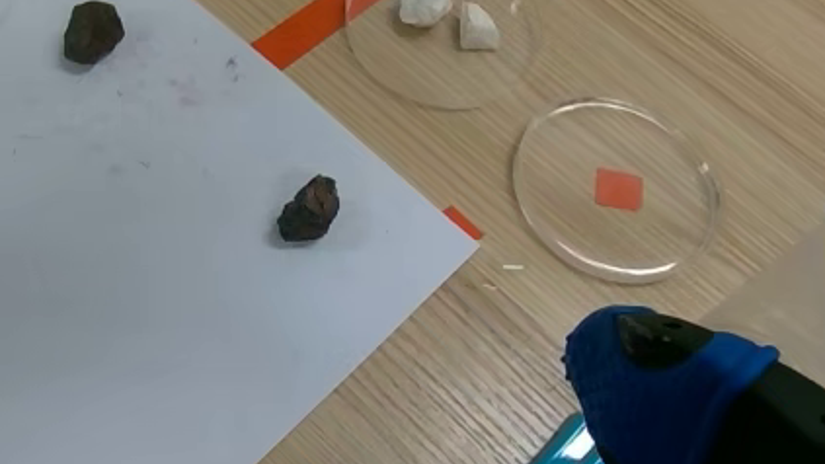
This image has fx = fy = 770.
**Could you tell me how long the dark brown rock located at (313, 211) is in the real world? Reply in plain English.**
Taking its longest dimension, the dark brown rock located at (313, 211) measures about 29 mm.

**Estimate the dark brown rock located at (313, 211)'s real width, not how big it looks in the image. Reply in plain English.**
For the dark brown rock located at (313, 211), the width is 19 mm.

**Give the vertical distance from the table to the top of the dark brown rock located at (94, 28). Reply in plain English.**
The top of the dark brown rock located at (94, 28) is 18 mm above the table.

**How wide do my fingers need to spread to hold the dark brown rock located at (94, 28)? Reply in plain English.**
The dark brown rock located at (94, 28) has a width of 25 mm.

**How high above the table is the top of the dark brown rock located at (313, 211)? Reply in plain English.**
Measured up from the table, the highest point of the dark brown rock located at (313, 211) is at 20 mm.

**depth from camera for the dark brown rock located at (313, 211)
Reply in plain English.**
The distance between the lens and the dark brown rock located at (313, 211) is 304 mm.

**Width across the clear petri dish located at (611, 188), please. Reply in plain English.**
From the image, the width of the clear petri dish located at (611, 188) is estimated at 96 mm.

